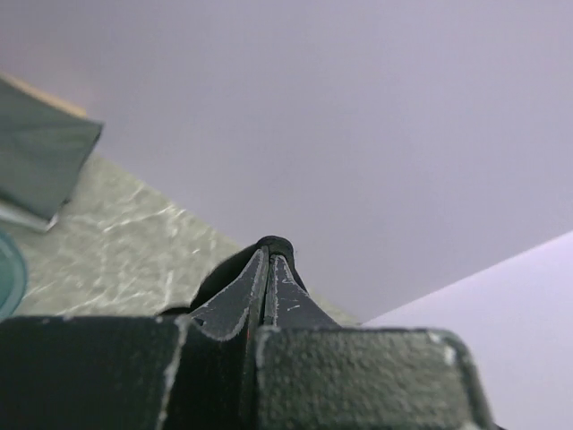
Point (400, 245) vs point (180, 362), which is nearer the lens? point (180, 362)
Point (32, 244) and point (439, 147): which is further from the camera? point (439, 147)
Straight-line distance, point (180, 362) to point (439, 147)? approximately 743 mm
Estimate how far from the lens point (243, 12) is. approximately 534 mm
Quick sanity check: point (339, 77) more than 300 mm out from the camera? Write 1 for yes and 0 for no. 1
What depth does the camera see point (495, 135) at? approximately 672 mm
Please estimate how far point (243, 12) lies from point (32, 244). approximately 474 mm
